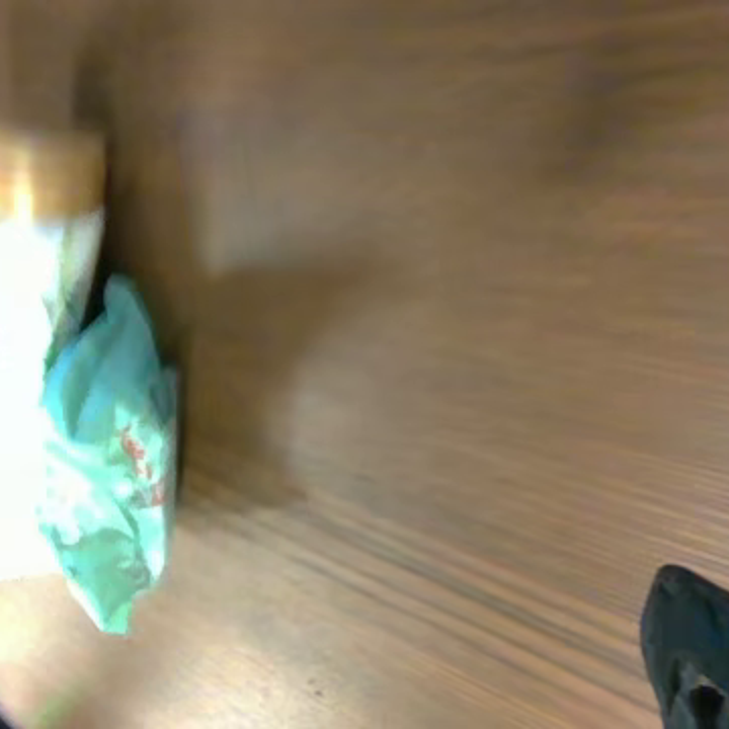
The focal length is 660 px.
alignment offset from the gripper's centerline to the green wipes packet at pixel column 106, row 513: 2.9 inches to the left, 3.2 inches down
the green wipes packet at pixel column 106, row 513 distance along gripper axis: 5.0 inches
